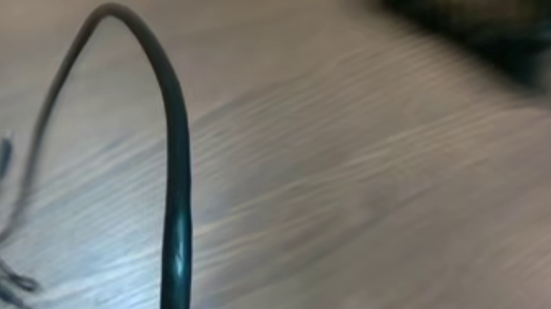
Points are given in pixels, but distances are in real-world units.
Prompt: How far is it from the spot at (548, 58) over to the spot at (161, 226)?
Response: 16.9 in

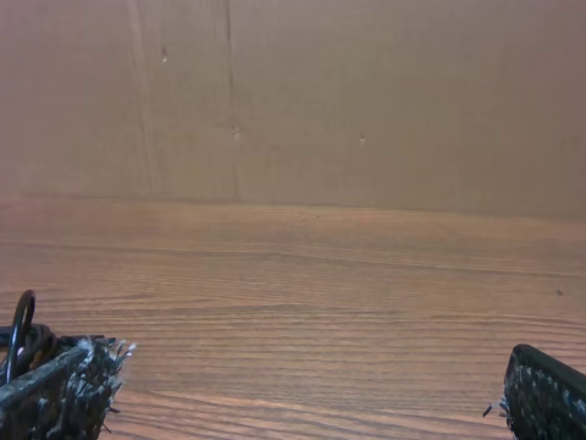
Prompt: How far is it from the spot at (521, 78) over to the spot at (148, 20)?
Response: 20.7 in

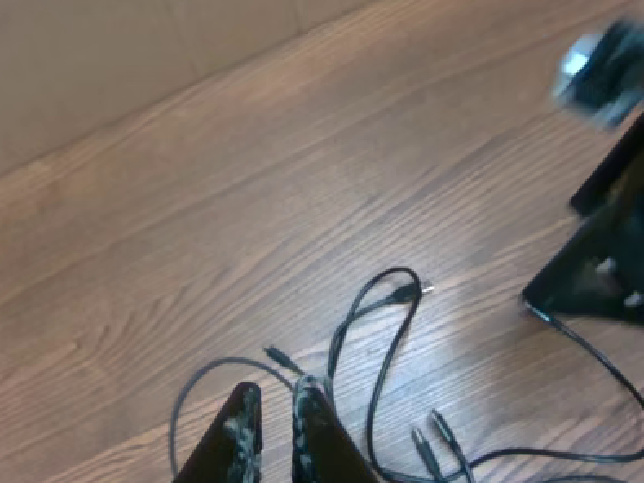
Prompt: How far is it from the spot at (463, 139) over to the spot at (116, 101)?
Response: 16.8 in

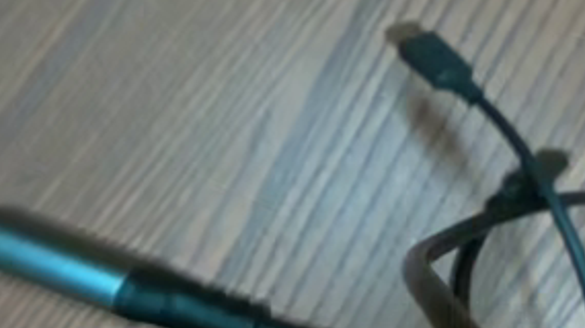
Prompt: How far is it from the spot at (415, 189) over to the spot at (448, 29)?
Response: 2.8 in

